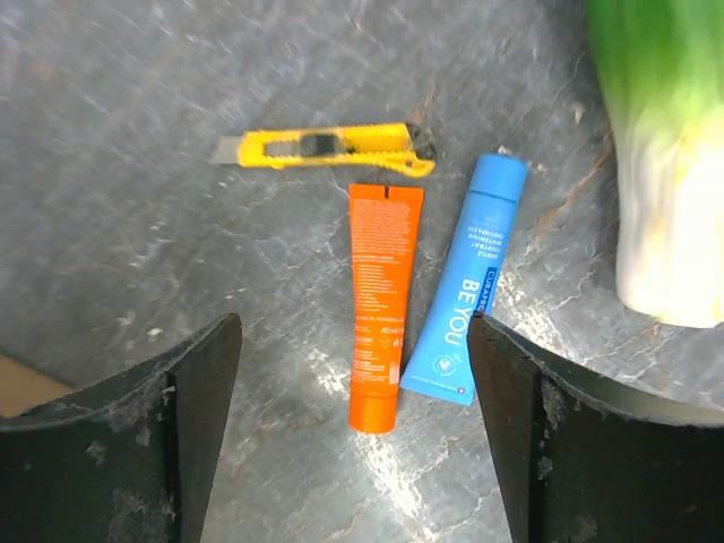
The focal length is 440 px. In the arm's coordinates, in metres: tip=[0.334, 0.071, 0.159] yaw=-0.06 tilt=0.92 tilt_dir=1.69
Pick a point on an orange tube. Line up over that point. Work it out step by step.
Orange tube: at (380, 307)
Where the gripper would land: (399, 305)
Error right in the image ~ -0.010 m
Error up in the image ~ -0.001 m
Image right, in the arm's axes = (cos(yaw), sin(yaw)) = (cos(-0.06), sin(-0.06)) = (0.998, -0.060)
Image up, in the arm's axes = (-sin(yaw), cos(yaw)) = (0.060, 0.998)
Move = error right * image right + error up * image up = -0.010 * (0.998, -0.060) + (-0.001) * (0.060, 0.998) = (-0.010, 0.000) m
New position = tip + move = (0.334, 0.071) + (-0.010, 0.000) = (0.324, 0.071) m
Length of the move = sqrt((-0.010)**2 + 0.000**2) = 0.010 m
Lined up to begin with (within 0.02 m)? 0.010 < 0.02, so yes
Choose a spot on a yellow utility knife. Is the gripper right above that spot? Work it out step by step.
Yellow utility knife: at (327, 147)
Where the gripper would land: (399, 305)
Error right in the image ~ -0.046 m
Error up in the image ~ 0.100 m
Image right, in the arm's axes = (cos(yaw), sin(yaw)) = (cos(-0.06), sin(-0.06)) = (0.998, -0.060)
Image up, in the arm's axes = (-sin(yaw), cos(yaw)) = (0.060, 0.998)
Move = error right * image right + error up * image up = -0.046 * (0.998, -0.060) + 0.100 * (0.060, 0.998) = (-0.040, 0.103) m
New position = tip + move = (0.334, 0.071) + (-0.040, 0.103) = (0.294, 0.174) m
Length of the move = sqrt((-0.040)**2 + 0.103**2) = 0.110 m
Lined up (within 0.02 m)? 0.110 >= 0.02, so no
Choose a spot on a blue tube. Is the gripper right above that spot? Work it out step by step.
Blue tube: at (466, 295)
Where the gripper would land: (399, 305)
Error right in the image ~ 0.040 m
Error up in the image ~ 0.006 m
Image right, in the arm's axes = (cos(yaw), sin(yaw)) = (cos(-0.06), sin(-0.06)) = (0.998, -0.060)
Image up, in the arm's axes = (-sin(yaw), cos(yaw)) = (0.060, 0.998)
Move = error right * image right + error up * image up = 0.040 * (0.998, -0.060) + 0.006 * (0.060, 0.998) = (0.040, 0.004) m
New position = tip + move = (0.334, 0.071) + (0.040, 0.004) = (0.374, 0.075) m
Length of the move = sqrt(0.040**2 + 0.004**2) = 0.040 m
Lined up (within 0.02 m)? 0.040 >= 0.02, so no
